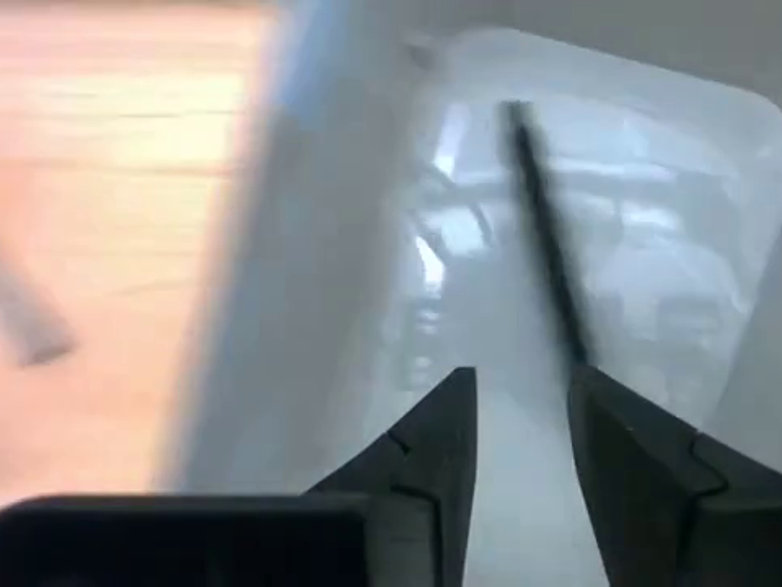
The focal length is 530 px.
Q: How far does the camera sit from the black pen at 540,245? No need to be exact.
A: 0.17 meters
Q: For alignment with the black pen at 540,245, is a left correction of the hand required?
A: no
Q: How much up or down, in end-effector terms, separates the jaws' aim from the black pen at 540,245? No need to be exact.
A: up: 0.01 meters
